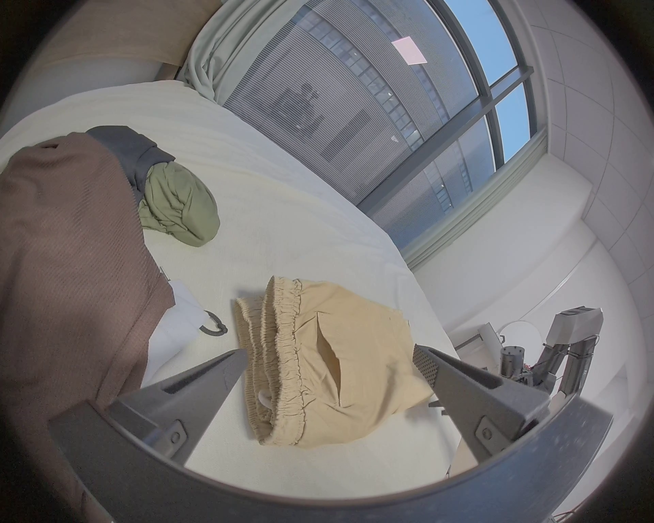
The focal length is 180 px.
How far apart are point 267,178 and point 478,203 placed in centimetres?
207.2

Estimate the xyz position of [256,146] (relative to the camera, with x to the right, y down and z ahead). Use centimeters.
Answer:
(-27.3, -45.5, 58.5)

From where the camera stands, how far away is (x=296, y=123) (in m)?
0.928

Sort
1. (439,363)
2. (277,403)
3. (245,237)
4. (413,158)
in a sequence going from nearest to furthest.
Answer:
(439,363), (277,403), (245,237), (413,158)

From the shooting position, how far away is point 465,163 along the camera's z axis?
131.4 centimetres

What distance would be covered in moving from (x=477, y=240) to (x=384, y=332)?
2.148 metres

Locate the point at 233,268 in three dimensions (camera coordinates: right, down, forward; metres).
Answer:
(-0.124, 0.007, 0.219)

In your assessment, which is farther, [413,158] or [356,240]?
[413,158]

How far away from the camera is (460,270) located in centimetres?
177.1

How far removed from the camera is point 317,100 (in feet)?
2.780

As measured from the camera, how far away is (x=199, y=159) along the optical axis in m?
0.277

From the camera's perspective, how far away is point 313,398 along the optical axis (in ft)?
0.468

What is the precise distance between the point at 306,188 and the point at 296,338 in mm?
631

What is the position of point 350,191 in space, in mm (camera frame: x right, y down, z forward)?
(201, -605, 1436)

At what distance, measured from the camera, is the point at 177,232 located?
0.173 meters

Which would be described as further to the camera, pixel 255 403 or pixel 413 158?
pixel 413 158

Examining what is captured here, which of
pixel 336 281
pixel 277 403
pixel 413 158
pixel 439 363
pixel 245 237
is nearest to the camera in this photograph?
pixel 439 363

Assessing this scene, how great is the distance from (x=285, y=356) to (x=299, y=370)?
0.81 inches

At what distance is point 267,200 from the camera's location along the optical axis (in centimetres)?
38.1

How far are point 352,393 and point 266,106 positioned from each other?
4.262ft

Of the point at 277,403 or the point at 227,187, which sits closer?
the point at 277,403

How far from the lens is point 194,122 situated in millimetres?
347

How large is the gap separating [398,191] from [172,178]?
5.023ft
